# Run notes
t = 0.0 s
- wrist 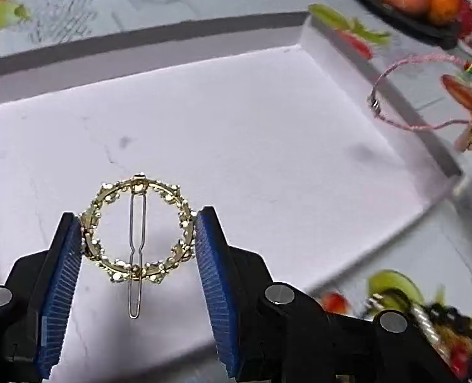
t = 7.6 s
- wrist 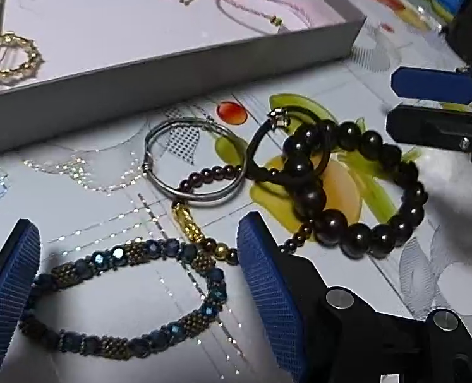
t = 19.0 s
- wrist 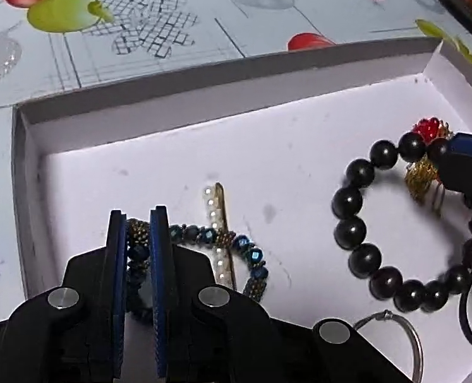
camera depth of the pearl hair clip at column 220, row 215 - 16.8 cm.
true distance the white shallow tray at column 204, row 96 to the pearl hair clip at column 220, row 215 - 5.8 cm.
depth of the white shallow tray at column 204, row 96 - 18.1 cm.
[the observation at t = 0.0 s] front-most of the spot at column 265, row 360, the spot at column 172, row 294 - The spot at column 265, row 360.
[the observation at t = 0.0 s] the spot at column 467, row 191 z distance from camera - 29.8 cm.
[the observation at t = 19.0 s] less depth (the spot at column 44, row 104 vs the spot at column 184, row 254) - The spot at column 184, row 254.
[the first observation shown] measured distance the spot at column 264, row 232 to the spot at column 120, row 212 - 8.0 cm.
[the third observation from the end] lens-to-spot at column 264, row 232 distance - 22.0 cm.
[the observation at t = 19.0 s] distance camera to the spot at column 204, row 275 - 9.6 cm.
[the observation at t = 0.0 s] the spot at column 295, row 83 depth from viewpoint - 30.6 cm.
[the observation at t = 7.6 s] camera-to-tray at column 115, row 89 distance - 15.4 cm.
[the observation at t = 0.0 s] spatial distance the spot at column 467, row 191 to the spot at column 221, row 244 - 28.4 cm.
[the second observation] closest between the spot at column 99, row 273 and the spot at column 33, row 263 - The spot at column 33, row 263.
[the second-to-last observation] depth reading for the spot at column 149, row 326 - 12.9 cm.
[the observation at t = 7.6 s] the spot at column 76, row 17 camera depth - 20.9 cm.
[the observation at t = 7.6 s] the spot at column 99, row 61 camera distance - 19.3 cm.
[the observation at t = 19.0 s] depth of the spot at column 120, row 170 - 16.9 cm.
